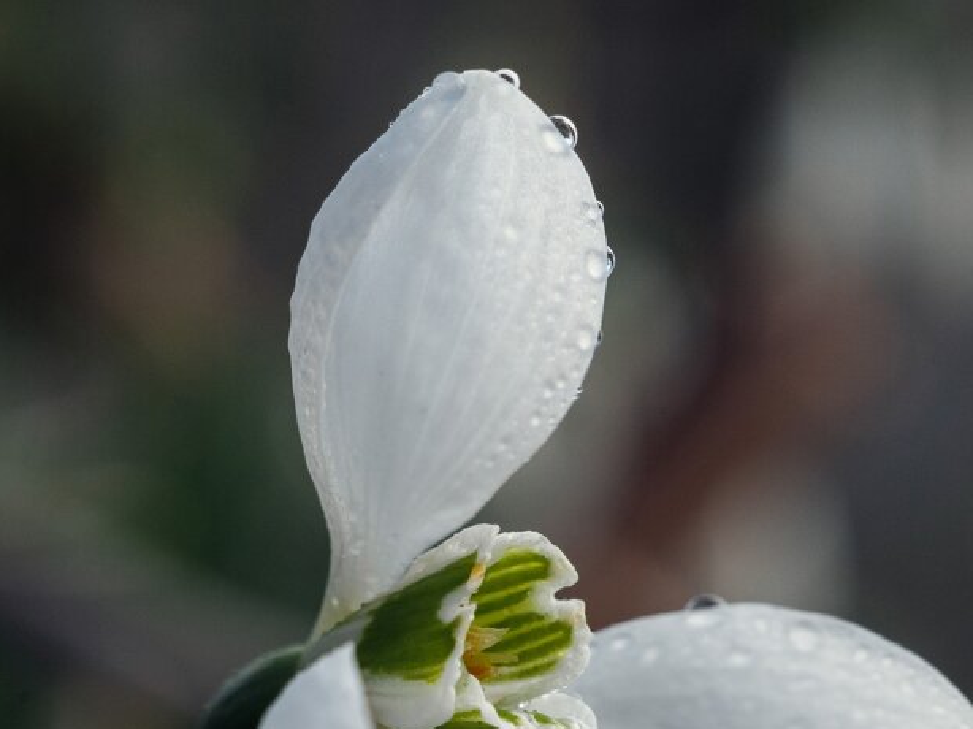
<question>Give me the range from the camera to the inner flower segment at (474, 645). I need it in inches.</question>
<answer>4.6 in</answer>
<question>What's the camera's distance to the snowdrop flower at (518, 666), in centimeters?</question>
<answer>11.4 cm</answer>
